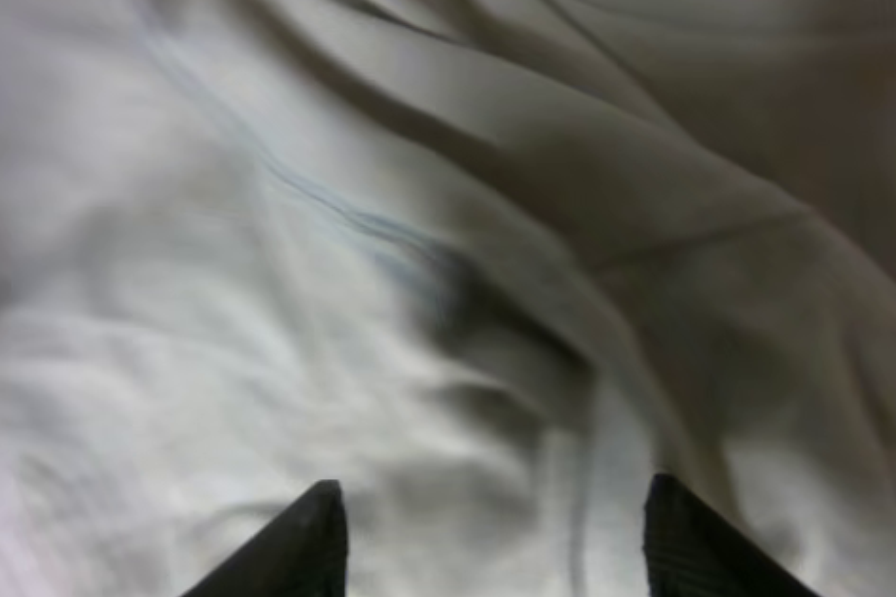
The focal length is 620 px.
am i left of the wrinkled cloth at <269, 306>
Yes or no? No
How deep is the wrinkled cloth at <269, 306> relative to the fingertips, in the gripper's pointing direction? Roughly 1.7 inches
